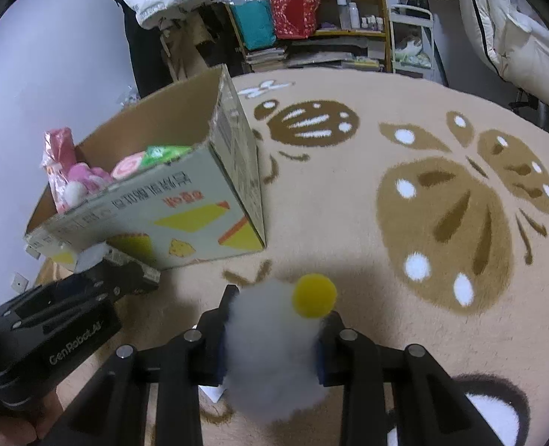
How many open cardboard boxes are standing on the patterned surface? Just one
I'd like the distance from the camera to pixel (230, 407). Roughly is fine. Pixel (230, 407) appears at a camera distance of 12 centimeters.
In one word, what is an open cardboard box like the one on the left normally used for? Storage
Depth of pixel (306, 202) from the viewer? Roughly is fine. The distance between the camera and pixel (306, 202) comes out to 21 centimeters.
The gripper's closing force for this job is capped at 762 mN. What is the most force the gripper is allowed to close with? 762 mN
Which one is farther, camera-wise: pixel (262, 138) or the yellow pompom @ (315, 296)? Between pixel (262, 138) and the yellow pompom @ (315, 296), the one lying at greater depth is pixel (262, 138).
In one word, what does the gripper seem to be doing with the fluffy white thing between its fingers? Grasping
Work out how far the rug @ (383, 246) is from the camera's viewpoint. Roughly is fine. Measured from the camera, the rug @ (383, 246) is 17 centimeters away.
